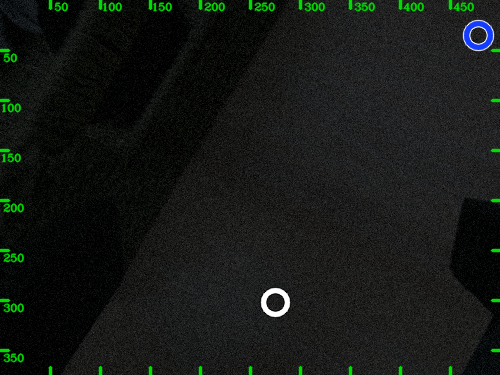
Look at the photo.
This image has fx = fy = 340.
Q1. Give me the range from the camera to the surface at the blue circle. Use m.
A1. 0.196 m

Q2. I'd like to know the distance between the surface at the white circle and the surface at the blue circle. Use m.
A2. 0.198 m

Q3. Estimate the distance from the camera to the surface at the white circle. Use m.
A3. 0.199 m

